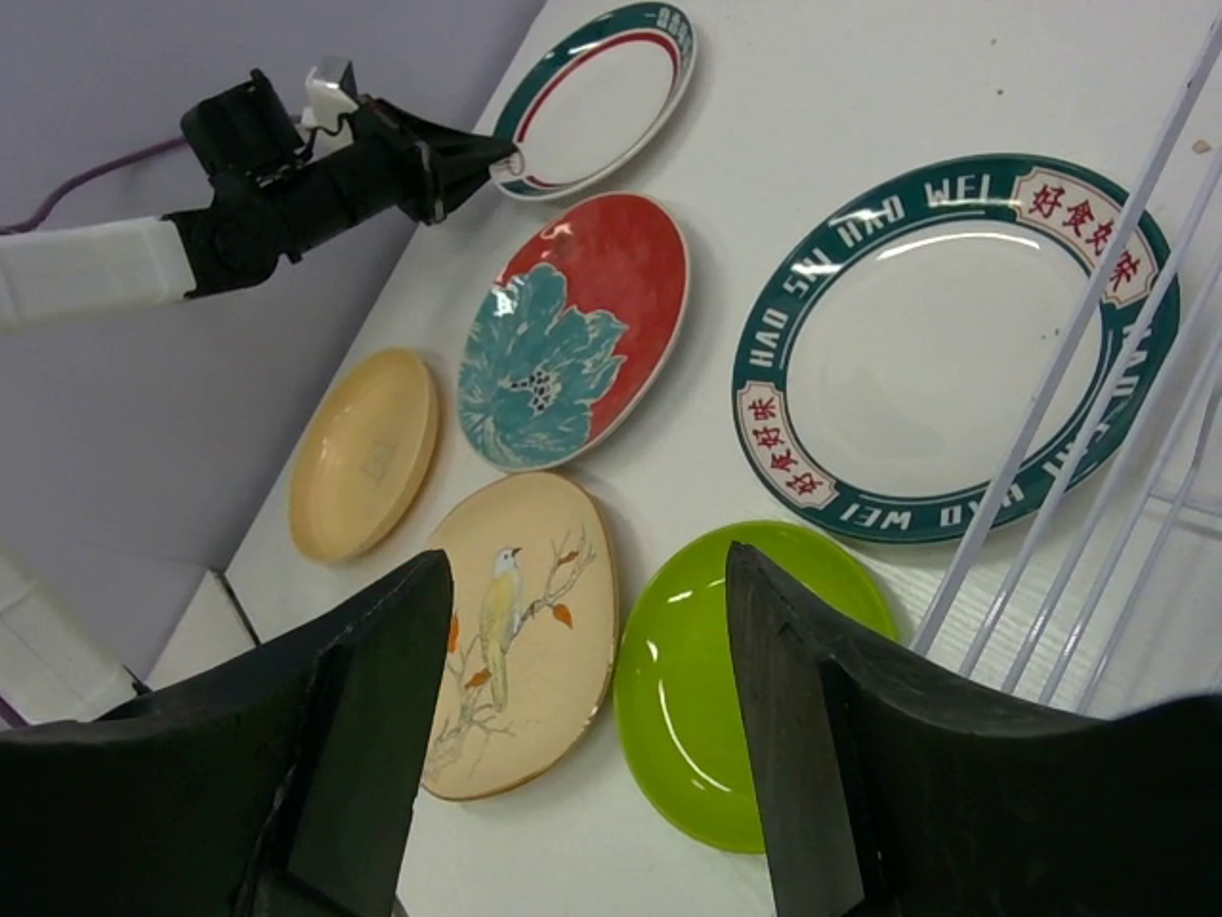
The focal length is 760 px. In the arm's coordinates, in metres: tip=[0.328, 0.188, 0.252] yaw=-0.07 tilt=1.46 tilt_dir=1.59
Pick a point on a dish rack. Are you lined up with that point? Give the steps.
Dish rack: pixel (1083, 610)
Spot straight below the gripper: (948, 744)
Error right in the image ≈ 0.061 m
Error up in the image ≈ 0.040 m
Image right, in the arm's axes = (cos(yaw), sin(yaw)) = (cos(-0.07), sin(-0.07)) = (0.998, -0.070)
Image up, in the arm's axes = (-sin(yaw), cos(yaw)) = (0.070, 0.998)
Move = error right × image right + error up × image up = 0.061 × (0.998, -0.070) + 0.040 × (0.070, 0.998) = (0.064, 0.036) m
New position = tip + move = (0.328, 0.188) + (0.064, 0.036) = (0.392, 0.224) m
Length of the move = √(0.064² + 0.036²) = 0.073 m
Lined up (within 0.02 m)? 0.073 ≥ 0.02, so no
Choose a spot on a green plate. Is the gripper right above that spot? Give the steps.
Green plate: pixel (676, 702)
Spot straight below the gripper: (948, 744)
Error right in the image ≈ -0.126 m
Error up in the image ≈ 0.037 m
Image right, in the arm's axes = (cos(yaw), sin(yaw)) = (cos(-0.07), sin(-0.07)) = (0.998, -0.070)
Image up, in the arm's axes = (-sin(yaw), cos(yaw)) = (0.070, 0.998)
Move = error right × image right + error up × image up = -0.126 × (0.998, -0.070) + 0.037 × (0.070, 0.998) = (-0.123, 0.046) m
New position = tip + move = (0.328, 0.188) + (-0.123, 0.046) = (0.205, 0.234) m
Length of the move = √((-0.123)² + 0.046²) = 0.131 m
Lined up (within 0.02 m)? 0.131 ≥ 0.02, so no
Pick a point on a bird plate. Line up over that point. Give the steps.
Bird plate: pixel (524, 543)
Spot straight below the gripper: (948, 744)
Error right in the image ≈ -0.232 m
Error up in the image ≈ 0.155 m
Image right, in the arm's axes = (cos(yaw), sin(yaw)) = (cos(-0.07), sin(-0.07)) = (0.998, -0.070)
Image up, in the arm's axes = (-sin(yaw), cos(yaw)) = (0.070, 0.998)
Move = error right × image right + error up × image up = -0.232 × (0.998, -0.070) + 0.155 × (0.070, 0.998) = (-0.221, 0.171) m
New position = tip + move = (0.328, 0.188) + (-0.221, 0.171) = (0.107, 0.359) m
Length of the move = √((-0.221)² + 0.171²) = 0.279 m
Lined up before the move (within 0.02 m)? 0.279 ≥ 0.02, so no
